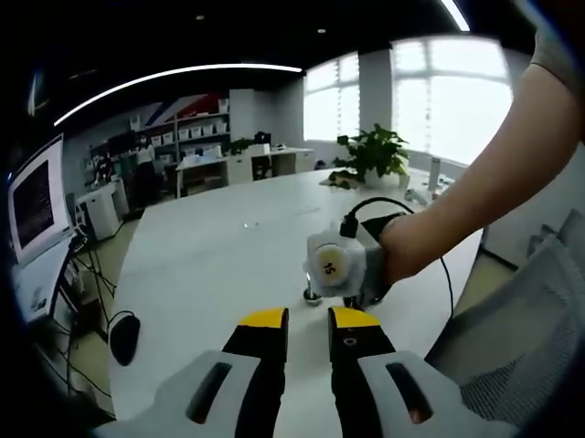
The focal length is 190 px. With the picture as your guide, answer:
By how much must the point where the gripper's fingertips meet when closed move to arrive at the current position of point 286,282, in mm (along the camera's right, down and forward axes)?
(-39, 75, 266)

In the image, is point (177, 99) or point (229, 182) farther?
point (177, 99)

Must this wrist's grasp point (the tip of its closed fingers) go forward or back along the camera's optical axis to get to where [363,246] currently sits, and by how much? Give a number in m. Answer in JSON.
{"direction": "forward", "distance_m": 0.054}

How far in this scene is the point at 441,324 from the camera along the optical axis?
0.254 meters

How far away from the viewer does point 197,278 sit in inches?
15.20

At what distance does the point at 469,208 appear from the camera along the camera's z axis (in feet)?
0.426

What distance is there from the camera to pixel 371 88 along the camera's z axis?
2.335m

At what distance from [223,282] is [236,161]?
2.861 meters

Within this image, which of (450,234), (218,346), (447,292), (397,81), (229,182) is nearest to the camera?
(450,234)

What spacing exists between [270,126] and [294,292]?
5.851m

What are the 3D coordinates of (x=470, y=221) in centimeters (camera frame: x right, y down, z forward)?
(15.4, -0.1, 13.3)

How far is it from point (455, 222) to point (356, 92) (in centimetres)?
355.2

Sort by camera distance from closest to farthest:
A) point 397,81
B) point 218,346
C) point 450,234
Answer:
point 450,234 < point 218,346 < point 397,81

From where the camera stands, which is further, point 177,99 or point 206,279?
point 177,99

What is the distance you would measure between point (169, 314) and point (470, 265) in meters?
0.741

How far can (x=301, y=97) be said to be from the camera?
12.996ft

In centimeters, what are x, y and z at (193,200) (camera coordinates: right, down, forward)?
(-60.9, -11.9, 91.2)

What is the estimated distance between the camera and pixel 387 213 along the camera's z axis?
0.720m

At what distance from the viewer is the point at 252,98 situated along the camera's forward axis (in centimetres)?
464.5

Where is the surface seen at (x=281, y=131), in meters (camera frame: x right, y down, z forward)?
(-0.681, -2.549, 4.999)

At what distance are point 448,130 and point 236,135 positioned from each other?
16.484ft

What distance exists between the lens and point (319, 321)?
298 millimetres

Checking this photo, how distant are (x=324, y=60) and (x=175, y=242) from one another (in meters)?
4.381

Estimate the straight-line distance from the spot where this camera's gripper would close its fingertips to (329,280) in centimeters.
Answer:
4.5

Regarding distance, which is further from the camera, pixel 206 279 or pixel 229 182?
pixel 229 182

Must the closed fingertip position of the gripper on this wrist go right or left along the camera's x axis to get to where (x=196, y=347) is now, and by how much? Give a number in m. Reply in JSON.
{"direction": "left", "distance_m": 0.177}

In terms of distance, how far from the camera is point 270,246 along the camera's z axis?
0.513 metres
